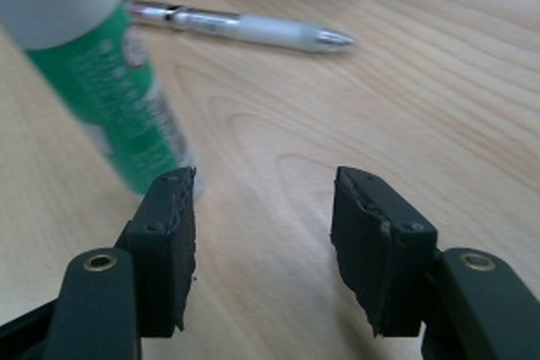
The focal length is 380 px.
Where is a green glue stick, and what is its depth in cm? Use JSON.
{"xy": [55, 4], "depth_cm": 7.3}
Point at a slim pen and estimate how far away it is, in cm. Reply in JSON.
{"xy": [299, 35], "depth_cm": 16.3}
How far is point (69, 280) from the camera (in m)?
0.061
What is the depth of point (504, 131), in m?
0.125
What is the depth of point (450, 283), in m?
0.063
